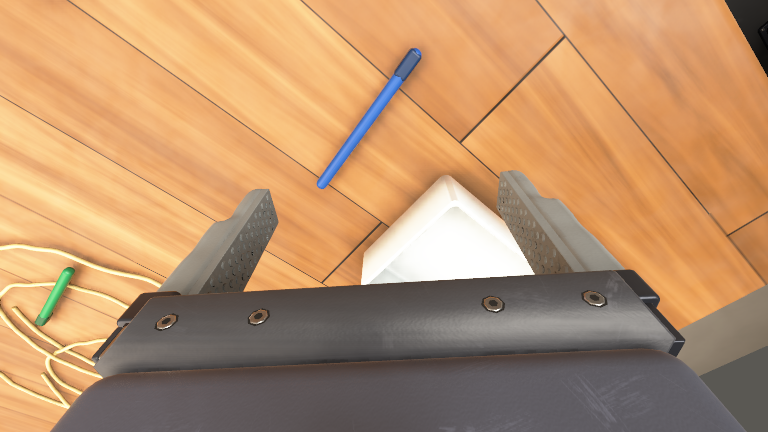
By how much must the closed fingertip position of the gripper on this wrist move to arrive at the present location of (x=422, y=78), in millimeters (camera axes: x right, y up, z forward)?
(34, 113, 130)

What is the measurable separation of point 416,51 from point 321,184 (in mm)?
151

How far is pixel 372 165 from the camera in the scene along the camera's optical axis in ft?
1.107

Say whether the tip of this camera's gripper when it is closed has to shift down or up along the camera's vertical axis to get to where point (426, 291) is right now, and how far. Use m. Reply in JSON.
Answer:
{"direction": "down", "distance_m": 0.026}

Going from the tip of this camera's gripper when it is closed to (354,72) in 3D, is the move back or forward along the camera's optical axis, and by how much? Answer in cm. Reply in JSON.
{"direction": "forward", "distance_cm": 12.8}

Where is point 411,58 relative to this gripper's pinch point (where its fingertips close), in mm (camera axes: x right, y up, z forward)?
(23, 121, 110)

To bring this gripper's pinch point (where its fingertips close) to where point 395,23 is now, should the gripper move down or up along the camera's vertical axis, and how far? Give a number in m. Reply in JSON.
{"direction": "up", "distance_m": 0.149}

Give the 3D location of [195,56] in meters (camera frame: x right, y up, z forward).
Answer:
(-0.163, 0.138, 0.286)

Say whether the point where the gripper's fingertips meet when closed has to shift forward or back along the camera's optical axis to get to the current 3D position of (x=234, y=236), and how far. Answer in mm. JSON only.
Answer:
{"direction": "back", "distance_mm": 38}

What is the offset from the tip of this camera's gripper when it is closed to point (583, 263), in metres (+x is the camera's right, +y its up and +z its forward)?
(0.058, -0.023, -0.068)

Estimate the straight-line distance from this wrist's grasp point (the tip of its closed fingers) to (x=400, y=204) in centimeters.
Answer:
19.8

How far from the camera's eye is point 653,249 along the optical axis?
390 millimetres

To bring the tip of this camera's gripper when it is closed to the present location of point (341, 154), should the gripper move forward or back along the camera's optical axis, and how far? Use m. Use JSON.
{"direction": "forward", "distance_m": 0.154}

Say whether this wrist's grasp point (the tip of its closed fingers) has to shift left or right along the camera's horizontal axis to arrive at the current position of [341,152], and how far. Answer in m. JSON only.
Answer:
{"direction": "left", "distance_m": 0.041}

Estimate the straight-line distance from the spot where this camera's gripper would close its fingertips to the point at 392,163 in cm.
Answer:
17.8

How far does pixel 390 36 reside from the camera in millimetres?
277

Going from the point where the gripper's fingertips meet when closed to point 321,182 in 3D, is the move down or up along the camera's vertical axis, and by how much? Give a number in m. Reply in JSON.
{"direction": "up", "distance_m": 0.025}

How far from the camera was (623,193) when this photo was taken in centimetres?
35.2
